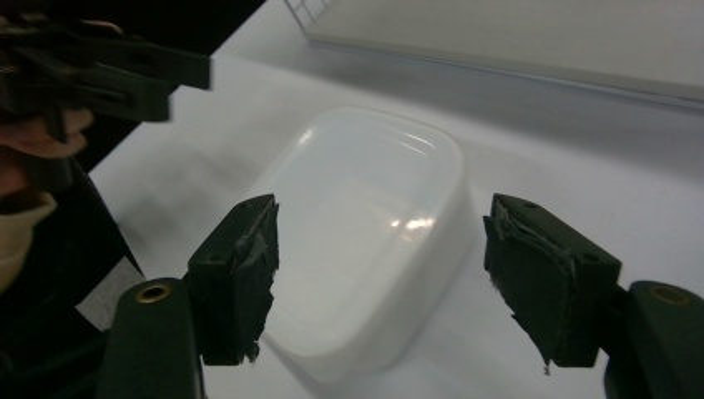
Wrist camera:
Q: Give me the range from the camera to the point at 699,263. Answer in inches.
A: 6.2 in.
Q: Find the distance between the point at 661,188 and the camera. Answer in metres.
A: 0.179 m.
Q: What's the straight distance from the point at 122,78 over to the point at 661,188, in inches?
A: 10.9 in.
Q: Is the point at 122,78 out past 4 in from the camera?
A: Yes.
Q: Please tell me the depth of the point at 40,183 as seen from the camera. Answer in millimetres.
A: 258 mm.
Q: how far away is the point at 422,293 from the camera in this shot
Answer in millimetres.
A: 206 mm.
